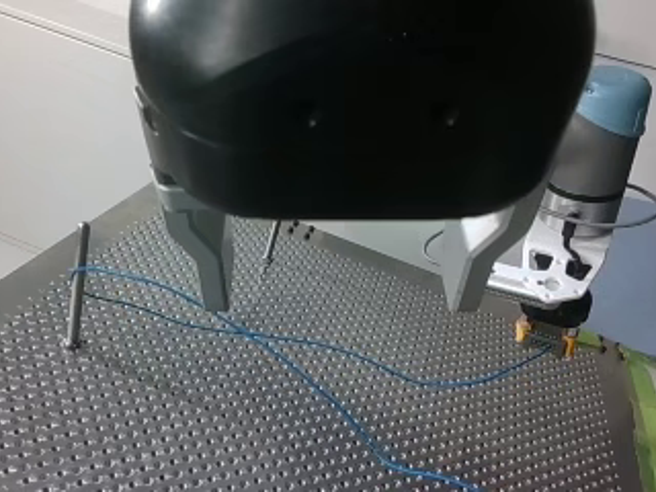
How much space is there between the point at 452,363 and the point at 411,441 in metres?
0.181

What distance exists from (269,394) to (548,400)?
0.390m

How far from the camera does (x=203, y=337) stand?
0.751 metres

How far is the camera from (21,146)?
1724 mm

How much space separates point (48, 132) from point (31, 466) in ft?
4.431

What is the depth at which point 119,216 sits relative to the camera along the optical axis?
0.934 m

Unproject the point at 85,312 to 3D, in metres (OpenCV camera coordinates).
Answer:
(-0.289, 0.079, 0.727)

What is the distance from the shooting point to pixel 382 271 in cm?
102.0

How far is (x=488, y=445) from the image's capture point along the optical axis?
733 millimetres

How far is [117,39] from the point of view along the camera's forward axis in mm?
1556

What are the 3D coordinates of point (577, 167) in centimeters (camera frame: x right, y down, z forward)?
(24.6, -7.8, 63.7)

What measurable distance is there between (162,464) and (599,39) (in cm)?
132.1

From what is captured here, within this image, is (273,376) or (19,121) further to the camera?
(19,121)

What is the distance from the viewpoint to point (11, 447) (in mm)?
544

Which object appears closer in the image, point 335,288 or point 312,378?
point 312,378

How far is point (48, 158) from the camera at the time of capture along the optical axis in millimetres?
1719

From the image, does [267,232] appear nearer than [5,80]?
Yes
